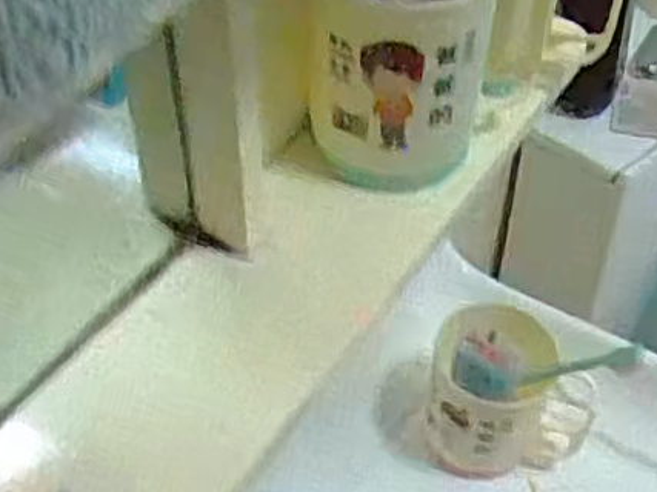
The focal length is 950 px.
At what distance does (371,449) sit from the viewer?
64.8cm

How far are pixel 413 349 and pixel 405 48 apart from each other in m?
0.322

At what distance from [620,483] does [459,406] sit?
13.5 centimetres

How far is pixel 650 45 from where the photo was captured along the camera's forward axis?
2.865 feet

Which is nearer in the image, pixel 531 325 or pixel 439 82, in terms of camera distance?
pixel 439 82

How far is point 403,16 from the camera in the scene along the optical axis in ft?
1.204

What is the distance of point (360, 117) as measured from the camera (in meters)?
0.407

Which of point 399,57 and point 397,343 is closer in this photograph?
point 399,57

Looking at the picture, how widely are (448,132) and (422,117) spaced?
0.019 metres

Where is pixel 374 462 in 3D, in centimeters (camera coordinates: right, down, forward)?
(3.1, 14.7, 64.2)

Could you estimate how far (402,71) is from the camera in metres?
0.386

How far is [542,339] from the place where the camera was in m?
0.609

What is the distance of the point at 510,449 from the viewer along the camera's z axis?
639 millimetres

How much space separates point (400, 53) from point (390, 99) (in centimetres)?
2.3

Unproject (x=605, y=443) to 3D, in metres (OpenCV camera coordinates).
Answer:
(0.188, 0.134, 0.634)

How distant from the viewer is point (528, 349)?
23.98 inches

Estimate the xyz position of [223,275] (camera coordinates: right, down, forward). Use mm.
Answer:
(-45, 13, 405)

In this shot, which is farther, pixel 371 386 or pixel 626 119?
pixel 626 119

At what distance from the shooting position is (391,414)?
2.163 ft

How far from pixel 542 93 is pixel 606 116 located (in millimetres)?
364

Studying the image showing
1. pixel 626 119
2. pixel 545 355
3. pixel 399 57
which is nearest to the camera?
pixel 399 57

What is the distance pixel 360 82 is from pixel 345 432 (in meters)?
0.323

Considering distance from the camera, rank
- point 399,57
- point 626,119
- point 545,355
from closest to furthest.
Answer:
1. point 399,57
2. point 545,355
3. point 626,119
